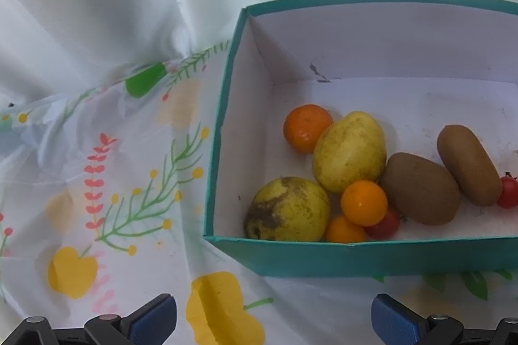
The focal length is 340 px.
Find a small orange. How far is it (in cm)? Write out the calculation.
Position in the image: (305, 122)
Edge pixels: (291, 146), (319, 106)
Span in the image = √((319 − 291)² + (146 − 106)²) = 49 px
Physical span ≈ 4.3 cm
Depth = focal length × physical span / span in the image = 340 × 4.3 / 49 = 29.8 cm
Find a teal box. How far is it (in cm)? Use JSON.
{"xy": [419, 60], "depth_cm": 28.3}
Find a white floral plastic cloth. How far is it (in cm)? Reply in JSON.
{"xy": [61, 209], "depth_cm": 34.4}
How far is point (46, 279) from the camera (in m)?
0.303
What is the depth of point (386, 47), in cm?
27.7
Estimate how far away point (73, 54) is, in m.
0.316
